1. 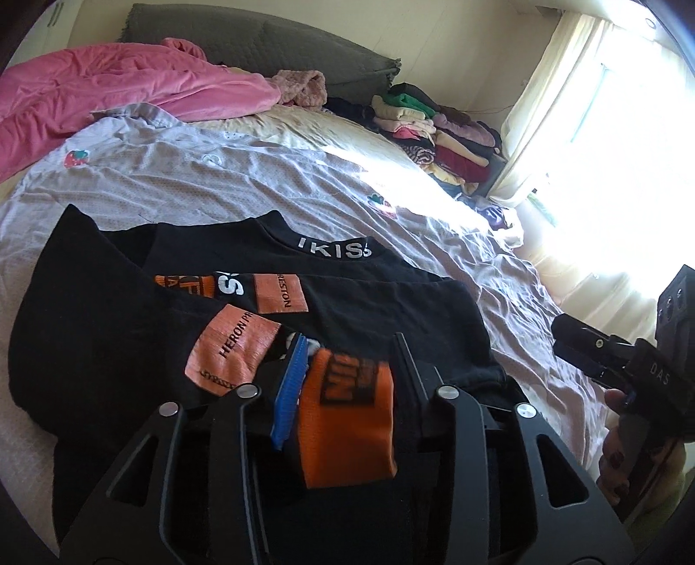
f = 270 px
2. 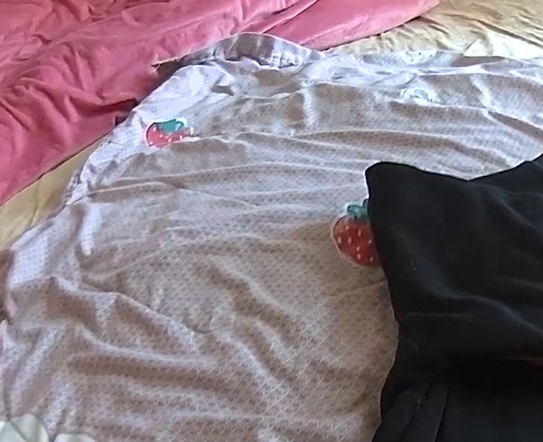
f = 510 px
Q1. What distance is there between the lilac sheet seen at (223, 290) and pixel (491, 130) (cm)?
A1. Approx. 28.0 centimetres.

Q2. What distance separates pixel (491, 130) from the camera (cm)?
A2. Approx. 41.9 centimetres.

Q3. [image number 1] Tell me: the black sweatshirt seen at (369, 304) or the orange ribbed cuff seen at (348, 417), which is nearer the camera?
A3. The orange ribbed cuff.

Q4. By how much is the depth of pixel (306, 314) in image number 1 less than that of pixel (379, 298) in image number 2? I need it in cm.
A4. 5.8 centimetres.

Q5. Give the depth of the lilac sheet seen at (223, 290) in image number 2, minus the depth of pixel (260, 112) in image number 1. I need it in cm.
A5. -56.2 centimetres.

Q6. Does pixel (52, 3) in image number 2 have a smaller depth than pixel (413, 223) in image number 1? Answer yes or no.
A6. No.

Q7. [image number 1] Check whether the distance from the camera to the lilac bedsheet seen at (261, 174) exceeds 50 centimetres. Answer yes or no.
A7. No.

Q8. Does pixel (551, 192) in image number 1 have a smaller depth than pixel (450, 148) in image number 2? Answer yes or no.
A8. No.

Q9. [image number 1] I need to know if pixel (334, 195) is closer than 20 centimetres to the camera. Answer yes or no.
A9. No.

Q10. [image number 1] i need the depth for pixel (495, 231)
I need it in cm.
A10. Approx. 149.0 centimetres.

